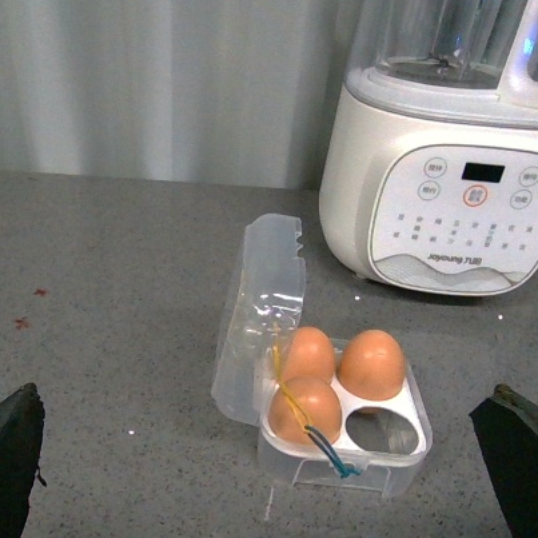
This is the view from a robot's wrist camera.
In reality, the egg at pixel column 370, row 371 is 3.9cm wide.
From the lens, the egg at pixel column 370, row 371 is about 32.1cm away.
